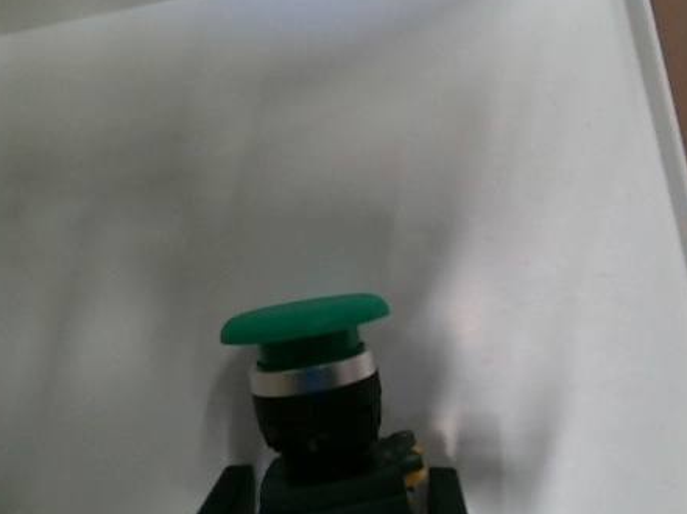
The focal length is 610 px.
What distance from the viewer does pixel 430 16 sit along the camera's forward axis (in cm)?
15.9

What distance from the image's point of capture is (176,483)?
157 mm

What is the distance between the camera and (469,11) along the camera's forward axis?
0.16m

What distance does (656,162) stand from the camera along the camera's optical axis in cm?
15.5

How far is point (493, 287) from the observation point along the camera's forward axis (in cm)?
15.6

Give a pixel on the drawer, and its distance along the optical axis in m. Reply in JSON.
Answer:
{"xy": [538, 140], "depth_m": 0.157}

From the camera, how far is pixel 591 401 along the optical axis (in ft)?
0.50

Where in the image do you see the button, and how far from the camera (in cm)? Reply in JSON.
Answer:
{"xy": [321, 405], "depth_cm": 12.8}

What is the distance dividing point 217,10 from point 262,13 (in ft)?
0.04

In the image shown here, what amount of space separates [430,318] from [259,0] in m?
0.09

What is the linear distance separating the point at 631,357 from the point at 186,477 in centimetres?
12.1

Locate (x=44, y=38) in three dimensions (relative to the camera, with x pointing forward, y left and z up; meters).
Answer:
(0.163, 0.077, 0.056)

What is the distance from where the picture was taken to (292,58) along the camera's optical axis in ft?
0.53

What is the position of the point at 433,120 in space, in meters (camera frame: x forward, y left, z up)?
(0.158, -0.024, 0.036)

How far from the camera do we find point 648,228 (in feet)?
0.51

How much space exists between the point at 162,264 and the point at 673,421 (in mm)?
141
